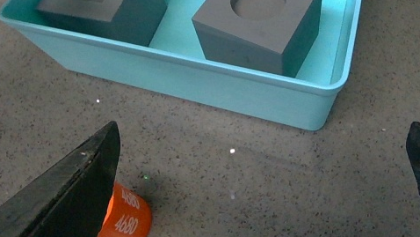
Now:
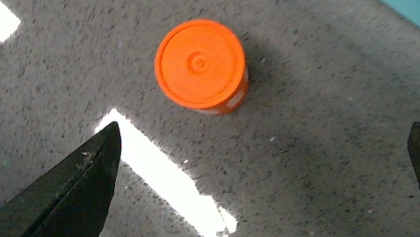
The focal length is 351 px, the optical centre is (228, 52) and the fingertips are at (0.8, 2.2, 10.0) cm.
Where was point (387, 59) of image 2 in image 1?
[249, 150]
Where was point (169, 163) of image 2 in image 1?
out of view
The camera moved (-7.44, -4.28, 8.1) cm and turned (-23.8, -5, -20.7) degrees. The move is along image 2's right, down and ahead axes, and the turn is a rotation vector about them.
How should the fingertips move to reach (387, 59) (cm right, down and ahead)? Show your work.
Match in image 1: (249, 150)
Lens distortion: small
Corrected for the turn = (249, 150) rotated by (23.8, 5, 20.7) degrees = (269, 11)
Parallax in x = 269 − 387 = -118 px
Pixels from centre = 269 − 228 = 41 px
Depth = (focal length × move right − pixels from centre × move ahead) ÷ parallax = (351 × (-7.44) − 41 × 8.1) ÷ (-118) = (-2611.44 − 332.1) ÷ (-118) = -2943.54 ÷ (-118) = 24.9 cm
Right of the camera = (x − centre x) × depth ÷ focal length = (387 − 228) × 24.9 ÷ 351 = 11.3 cm
Down from the camera = (y − centre y) × depth ÷ focal length = (59 − 52) × 24.9 ÷ 351 = 0.5 cm
From the fingertips = (right, down, depth) − fingertips = (11.3, 0.5, 24.9) − (0.8, 2.2, 10.0) = (10.5, -1.7, 14.9) cm
Between the fingers? no
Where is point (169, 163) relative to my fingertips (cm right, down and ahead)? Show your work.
Match in image 1: out of view, so can't triangulate
Estimated depth ≈ 24.2 cm
Right of the camera = (x − centre x) × depth ÷ focal length = (169 − 228) × 24.2 ÷ 351 = -4.1 cm
Down from the camera = (y − centre y) × depth ÷ focal length = (163 − 52) × 24.2 ÷ 351 = 7.7 cm
From the fingertips = (right, down, depth) − fingertips = (-4.1, 7.7, 24.2) − (0.8, 2.2, 10.0) = (-4.9, 5.5, 14.2) cm
Between the fingers? no
